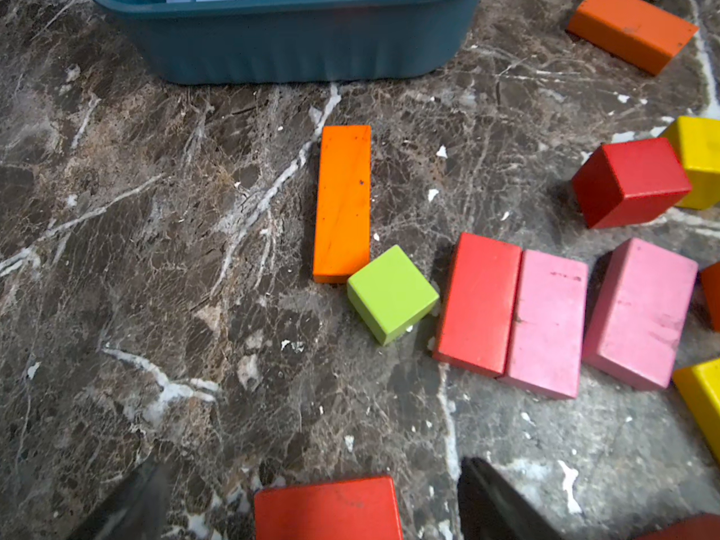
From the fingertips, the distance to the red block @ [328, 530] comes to 8.1 cm.
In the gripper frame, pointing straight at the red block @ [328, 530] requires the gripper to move down.
